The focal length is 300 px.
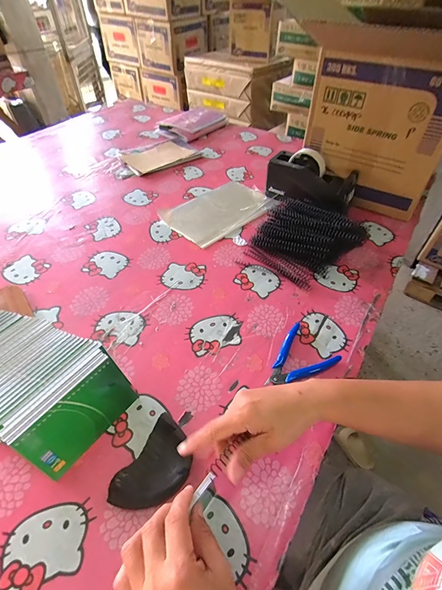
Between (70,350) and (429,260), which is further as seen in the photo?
(429,260)

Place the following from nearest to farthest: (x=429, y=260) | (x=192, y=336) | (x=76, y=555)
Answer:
(x=76, y=555), (x=192, y=336), (x=429, y=260)

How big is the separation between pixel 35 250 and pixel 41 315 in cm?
19.0

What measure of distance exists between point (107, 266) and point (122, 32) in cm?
249.4

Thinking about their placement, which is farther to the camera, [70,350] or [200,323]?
[200,323]

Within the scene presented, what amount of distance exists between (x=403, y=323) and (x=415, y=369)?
24.0cm

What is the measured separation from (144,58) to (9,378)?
8.663 ft

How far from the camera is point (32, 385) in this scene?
0.36m

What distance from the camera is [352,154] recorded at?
0.66 metres

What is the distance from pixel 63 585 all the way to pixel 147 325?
12.46 inches

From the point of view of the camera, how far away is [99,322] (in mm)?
510

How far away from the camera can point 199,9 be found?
2.09 m

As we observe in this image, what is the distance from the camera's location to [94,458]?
1.224 ft

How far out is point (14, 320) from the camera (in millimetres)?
420

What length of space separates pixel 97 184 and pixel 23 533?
29.66 inches

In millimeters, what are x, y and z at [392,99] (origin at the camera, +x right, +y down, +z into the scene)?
(321, -366, 567)

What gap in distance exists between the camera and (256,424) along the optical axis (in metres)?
0.29

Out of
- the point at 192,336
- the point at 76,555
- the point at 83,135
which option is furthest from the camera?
the point at 83,135

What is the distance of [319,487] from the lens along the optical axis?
1.495ft

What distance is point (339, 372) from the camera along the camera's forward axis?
0.45m

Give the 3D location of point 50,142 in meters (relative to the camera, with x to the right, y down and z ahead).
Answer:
(-0.584, -0.521, 1.036)

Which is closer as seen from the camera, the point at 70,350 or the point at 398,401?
the point at 398,401

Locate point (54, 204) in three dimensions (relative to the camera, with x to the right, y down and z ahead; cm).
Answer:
(-41.1, -22.3, 74.9)
